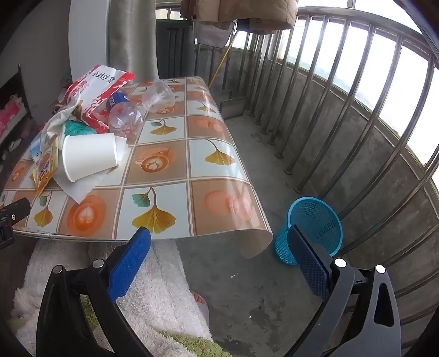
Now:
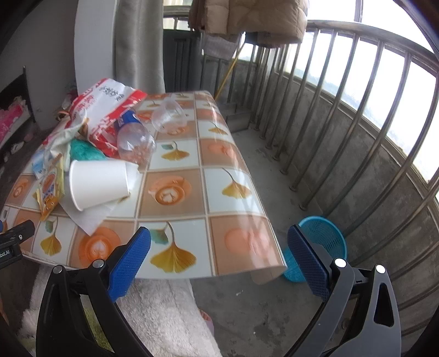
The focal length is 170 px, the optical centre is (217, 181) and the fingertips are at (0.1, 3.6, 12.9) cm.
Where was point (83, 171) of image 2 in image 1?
[75, 144]
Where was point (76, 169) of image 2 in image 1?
[68, 143]
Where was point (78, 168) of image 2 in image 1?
[71, 142]
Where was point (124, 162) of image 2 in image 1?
[114, 135]
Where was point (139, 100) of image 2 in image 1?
[129, 81]
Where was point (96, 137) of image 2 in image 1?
[89, 115]
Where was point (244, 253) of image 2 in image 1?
[224, 214]
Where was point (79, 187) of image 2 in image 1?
[71, 159]
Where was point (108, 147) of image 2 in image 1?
[100, 125]
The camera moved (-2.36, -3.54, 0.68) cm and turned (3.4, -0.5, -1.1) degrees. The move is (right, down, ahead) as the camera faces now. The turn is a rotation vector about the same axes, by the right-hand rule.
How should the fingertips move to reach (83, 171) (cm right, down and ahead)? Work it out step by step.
Same point in image 1: (75, 144)
Lens distortion: too large to triangulate
Depth by eye ≈ 17.3 cm
Right of the camera ≈ -17.9 cm
Down from the camera ≈ -1.3 cm
From the fingertips = (right, down, depth) - fingertips = (-17.9, -1.3, 17.3) - (0.1, 3.6, 12.9) = (-18.0, -4.9, 4.4) cm
If I closed now, would that point be between the fingertips? no
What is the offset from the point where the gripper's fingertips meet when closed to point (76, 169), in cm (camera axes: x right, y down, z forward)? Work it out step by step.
Same point in image 1: (68, 143)
Lens distortion: too large to triangulate
Depth by eye ≈ 16.7 cm
Right of the camera ≈ -19.0 cm
Down from the camera ≈ -1.6 cm
From the fingertips = (right, down, depth) - fingertips = (-19.0, -1.6, 16.7) - (0.1, 3.6, 12.9) = (-19.1, -5.2, 3.8) cm
If I closed now, would that point be between the fingertips? no
